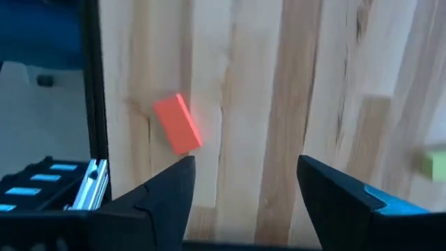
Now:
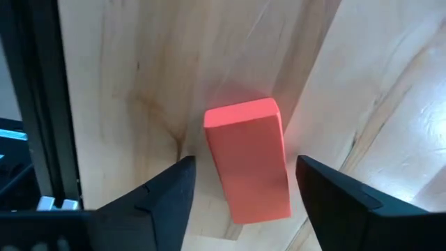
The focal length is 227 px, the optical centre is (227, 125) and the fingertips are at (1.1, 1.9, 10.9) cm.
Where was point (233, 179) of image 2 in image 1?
[170, 128]
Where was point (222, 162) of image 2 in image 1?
[164, 123]
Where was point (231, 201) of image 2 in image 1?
[172, 141]
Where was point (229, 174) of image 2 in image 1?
[168, 126]
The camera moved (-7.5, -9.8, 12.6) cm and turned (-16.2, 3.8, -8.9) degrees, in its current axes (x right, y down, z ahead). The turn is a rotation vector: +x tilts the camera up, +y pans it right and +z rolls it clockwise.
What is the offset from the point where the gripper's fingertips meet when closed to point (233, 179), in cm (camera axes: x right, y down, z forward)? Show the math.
In image 1: (170, 128)
Lens distortion: small
With the camera's turn undone = (170, 128) rotated by (16.2, -3.8, 8.9) degrees = (156, 51)
Disparity in y = 51 − 179 = -128 px
Pixels from centre = 51 − 125 = -74 px
Depth = (focal length × move down − pixels from centre × move ahead) ÷ disparity = (227 × (-9.8) − (-74) × 12.6) ÷ (-128) = (-2224.6 − (-932.4)) ÷ (-128) = -1292.2 ÷ (-128) = 10.1 cm
Right of the camera = (x − centre x) × depth ÷ focal length = (233 − 227) × 10.1 ÷ 227 = 0.3 cm
Down from the camera = (y − centre y) × depth ÷ focal length = (179 − 125) × 10.1 ÷ 227 = 2.4 cm
From the fingertips = (right, down, depth) − fingertips = (0.3, 2.4, 10.1) − (1.1, 1.9, 10.9) = (-0.8, 0.5, -0.8) cm
Is that point where the fingertips would close? yes
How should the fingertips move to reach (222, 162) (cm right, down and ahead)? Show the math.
In image 1: (164, 123)
Lens distortion: small
With the camera's turn undone = (164, 123) rotated by (16.2, -3.8, 8.9) degrees = (150, 44)
Disparity in y = 44 − 162 = -118 px
Pixels from centre = 44 − 125 = -81 px
Depth = (focal length × move down − pixels from centre × move ahead) ÷ disparity = (227 × (-9.8) − (-81) × 12.6) ÷ (-118) = (-2224.6 − (-1020.6)) ÷ (-118) = -1204 ÷ (-118) = 10.2 cm
Right of the camera = (x − centre x) × depth ÷ focal length = (222 − 227) × 10.2 ÷ 227 = -0.2 cm
Down from the camera = (y − centre y) × depth ÷ focal length = (162 − 125) × 10.2 ÷ 227 = 1.7 cm
From the fingertips = (right, down, depth) − fingertips = (-0.2, 1.7, 10.2) − (1.1, 1.9, 10.9) = (-1.3, -0.2, -0.7) cm
Is that point where the fingertips would close? yes
